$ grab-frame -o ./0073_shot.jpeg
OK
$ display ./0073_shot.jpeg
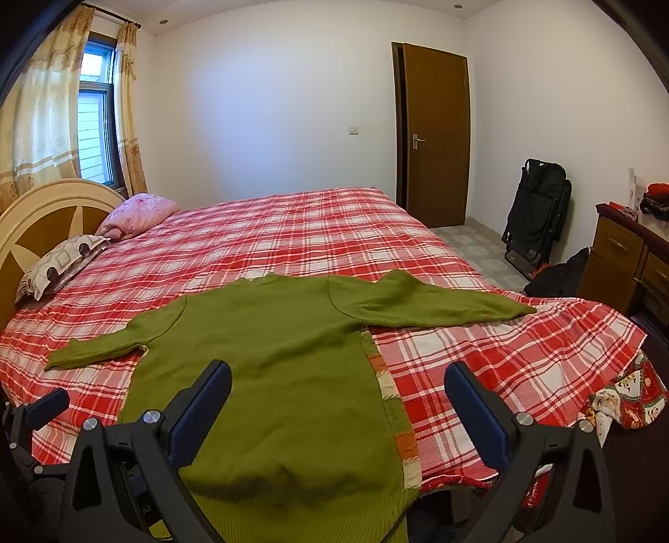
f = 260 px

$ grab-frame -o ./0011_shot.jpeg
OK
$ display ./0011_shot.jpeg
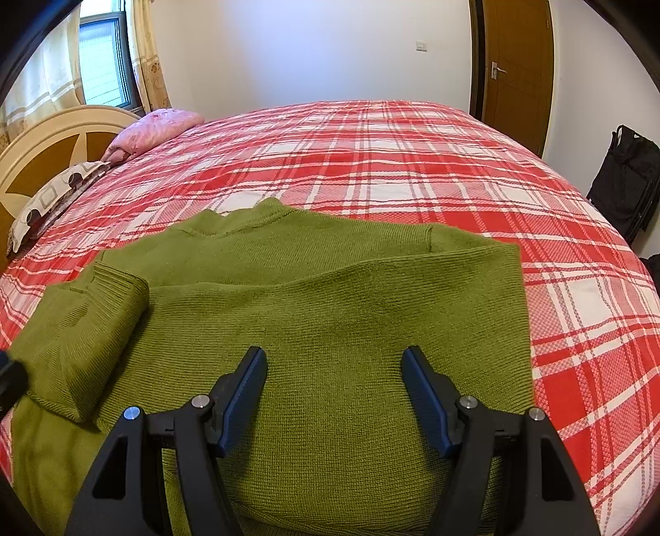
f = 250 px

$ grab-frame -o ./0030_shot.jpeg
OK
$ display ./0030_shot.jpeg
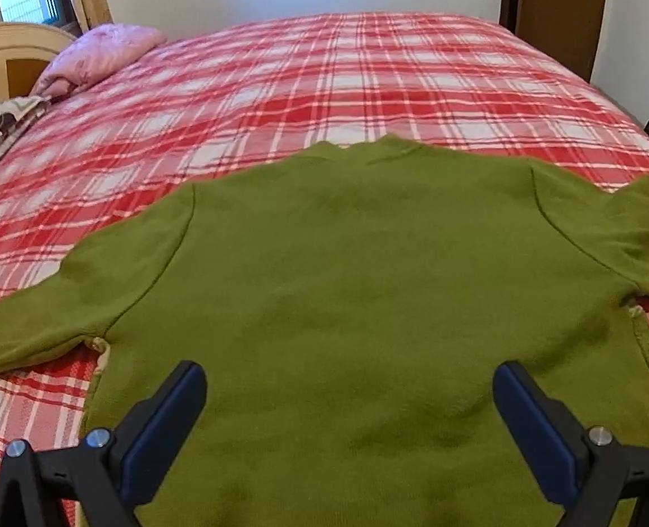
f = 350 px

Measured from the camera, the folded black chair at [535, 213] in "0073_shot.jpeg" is 1.44 m away.
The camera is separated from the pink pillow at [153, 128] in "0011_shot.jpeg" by 0.86 m.
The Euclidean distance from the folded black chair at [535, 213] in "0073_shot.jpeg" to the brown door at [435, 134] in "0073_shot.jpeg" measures 1.28 m.
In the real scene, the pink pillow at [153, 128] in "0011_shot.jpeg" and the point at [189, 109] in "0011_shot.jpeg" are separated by 0.99 m, point to point.
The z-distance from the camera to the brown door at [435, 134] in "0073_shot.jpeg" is 2.09 m.
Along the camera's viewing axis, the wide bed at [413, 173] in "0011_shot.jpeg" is 0.27 m out.
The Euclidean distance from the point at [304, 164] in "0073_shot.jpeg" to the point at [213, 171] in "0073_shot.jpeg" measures 0.89 m.
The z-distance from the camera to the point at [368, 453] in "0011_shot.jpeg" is 0.08 m.
